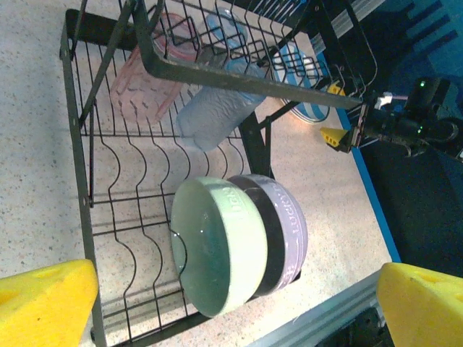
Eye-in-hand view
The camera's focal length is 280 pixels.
### Looking down from my wrist, is the pale green bowl at 217,249 off to my left? Answer in JSON.
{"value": true}

### For alignment with the pink tumbler at 146,95, what lateral step should the arm take in centimeters? Answer in JSON. Use signs: + is right.
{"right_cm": -12.0}

### The pale green bowl at 217,249 — how far ahead of the fingertips along the approach axis in centimeters? Answer in JSON.
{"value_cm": 21.6}

